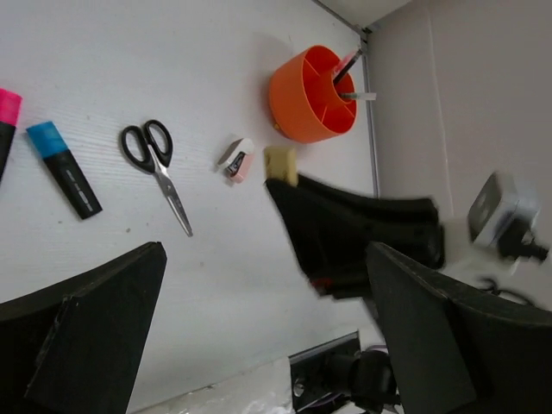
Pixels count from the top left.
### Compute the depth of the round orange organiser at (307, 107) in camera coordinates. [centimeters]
Roughly 51.1 centimeters.

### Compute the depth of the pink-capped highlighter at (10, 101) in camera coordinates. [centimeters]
Roughly 31.9 centimeters.

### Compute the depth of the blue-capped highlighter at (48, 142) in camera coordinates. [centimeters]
Roughly 33.6 centimeters.

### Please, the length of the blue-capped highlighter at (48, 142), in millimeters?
It comes to about 103 millimeters.

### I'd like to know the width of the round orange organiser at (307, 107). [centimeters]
It measures about 14.3 centimeters.

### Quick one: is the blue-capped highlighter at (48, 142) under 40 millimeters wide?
yes

